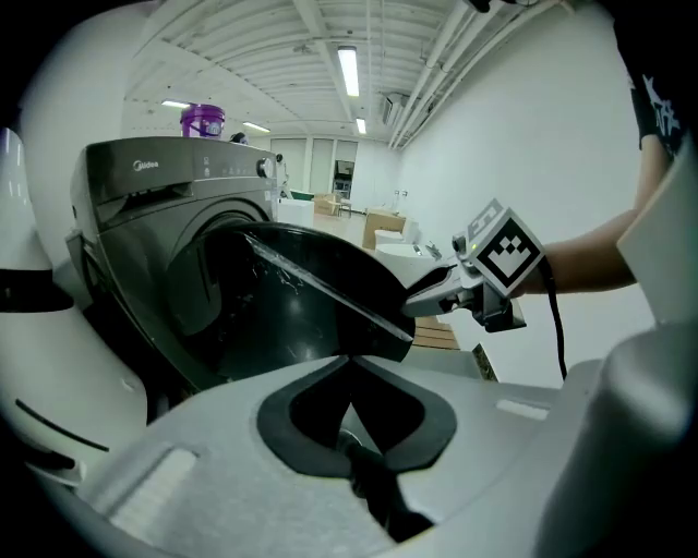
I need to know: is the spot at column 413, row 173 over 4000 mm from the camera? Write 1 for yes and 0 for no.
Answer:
0
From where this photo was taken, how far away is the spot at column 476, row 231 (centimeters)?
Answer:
about 14.6 cm
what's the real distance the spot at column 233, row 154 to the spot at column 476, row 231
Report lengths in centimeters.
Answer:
about 53.3 cm
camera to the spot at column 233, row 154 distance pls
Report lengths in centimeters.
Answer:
about 31.4 cm
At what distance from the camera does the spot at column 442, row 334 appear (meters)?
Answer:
about 1.141 m
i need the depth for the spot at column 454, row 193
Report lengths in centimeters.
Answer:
about 143.0 cm
